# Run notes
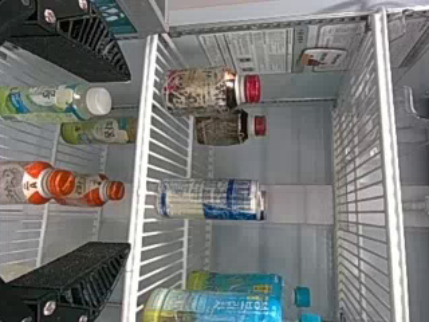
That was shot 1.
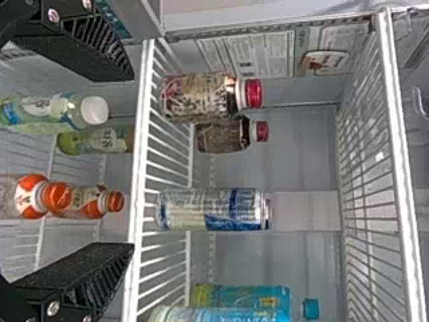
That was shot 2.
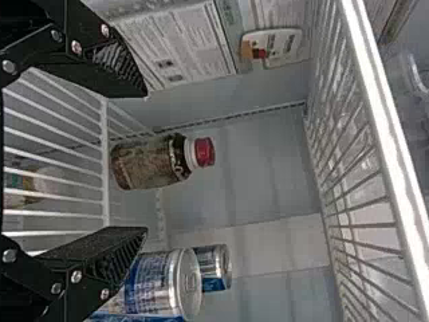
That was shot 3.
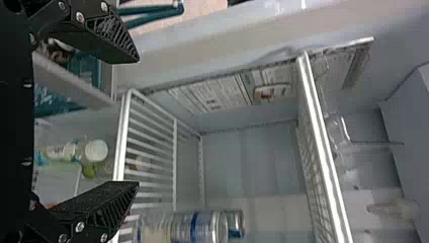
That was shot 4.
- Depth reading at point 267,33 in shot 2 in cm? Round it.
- 40 cm, roughly.
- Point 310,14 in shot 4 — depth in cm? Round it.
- 27 cm from the camera.
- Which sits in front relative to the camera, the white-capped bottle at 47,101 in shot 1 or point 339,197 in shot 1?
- Looks like the white-capped bottle at 47,101 in shot 1.
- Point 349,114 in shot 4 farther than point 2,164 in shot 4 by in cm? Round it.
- About 49 cm further away.
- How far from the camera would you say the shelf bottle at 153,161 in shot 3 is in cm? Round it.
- Roughly 37 cm from the viewpoint.
